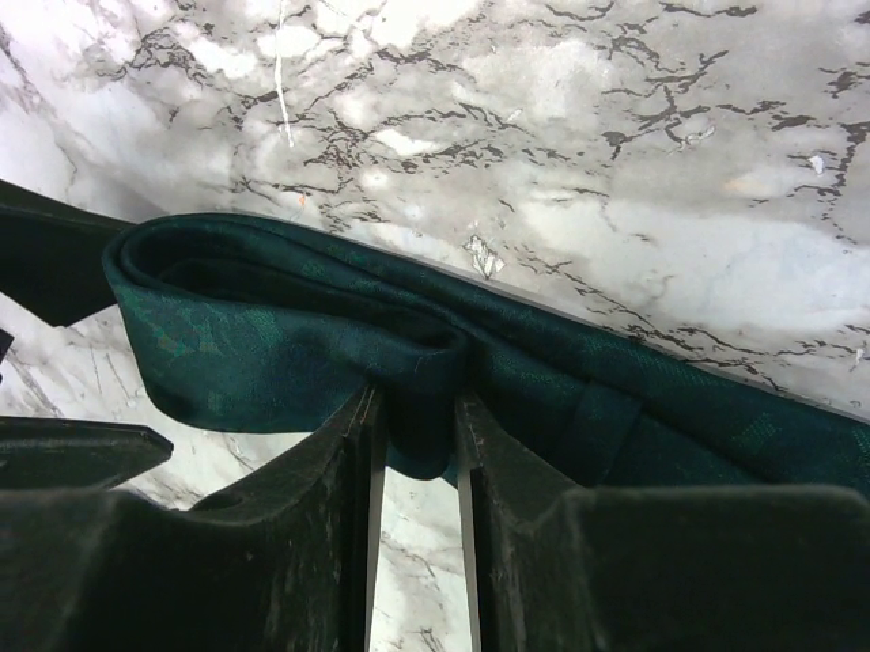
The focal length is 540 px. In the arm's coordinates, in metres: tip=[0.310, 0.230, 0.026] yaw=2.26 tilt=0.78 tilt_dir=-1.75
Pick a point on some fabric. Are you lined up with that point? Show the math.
Fabric: at (261, 319)
Going straight down, the gripper lands at: (418, 399)
Offset right in the picture ≈ -0.032 m
Offset up in the picture ≈ 0.025 m
Picture right, in the arm's axes = (cos(yaw), sin(yaw)) = (cos(2.26), sin(2.26)) = (-0.636, 0.772)
Picture up, in the arm's axes = (-sin(yaw), cos(yaw)) = (-0.772, -0.636)
Move = offset right × picture right + offset up × picture up = -0.032 × (-0.636, 0.772) + 0.025 × (-0.772, -0.636) = (0.001, -0.041) m
New position = tip + move = (0.310, 0.230) + (0.001, -0.041) = (0.311, 0.189) m
Distance to move = √(0.001² + (-0.041)²) = 0.041 m
Lined up (within 0.02 m)? 0.041 ≥ 0.02, so no
